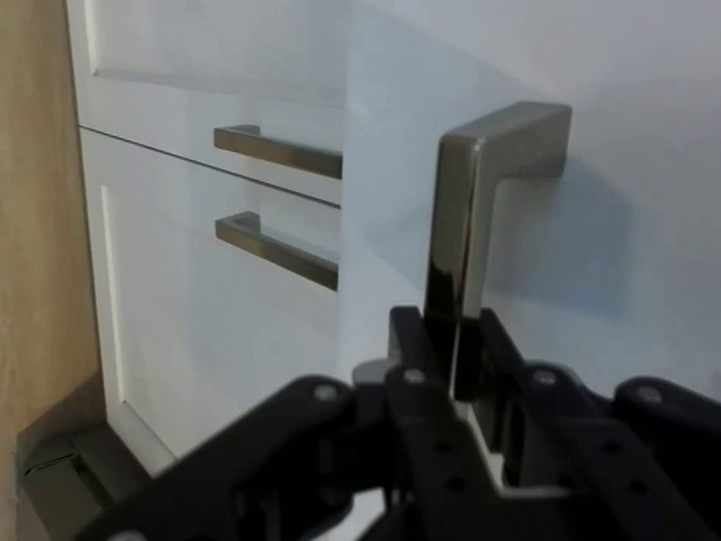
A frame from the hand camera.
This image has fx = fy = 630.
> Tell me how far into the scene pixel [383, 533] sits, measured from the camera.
Roughly 8.8 centimeters.
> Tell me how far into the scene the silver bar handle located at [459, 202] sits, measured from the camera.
Roughly 14.9 centimeters.
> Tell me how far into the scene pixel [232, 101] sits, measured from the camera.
Roughly 43.7 centimeters.
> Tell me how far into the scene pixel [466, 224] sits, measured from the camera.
Roughly 15.0 centimeters.
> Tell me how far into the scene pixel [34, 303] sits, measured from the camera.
Roughly 81.4 centimeters.
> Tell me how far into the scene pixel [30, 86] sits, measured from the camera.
Roughly 73.9 centimeters.
